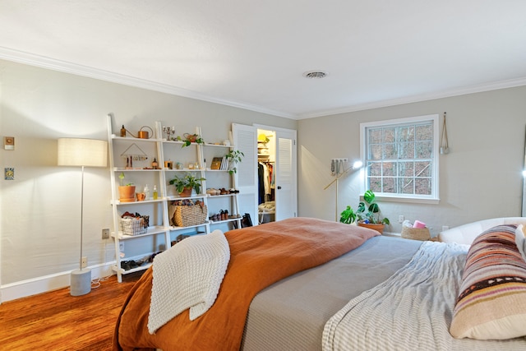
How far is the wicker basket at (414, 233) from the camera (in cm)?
393.8
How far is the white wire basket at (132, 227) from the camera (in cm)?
329.9
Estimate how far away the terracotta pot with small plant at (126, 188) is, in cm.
334.8
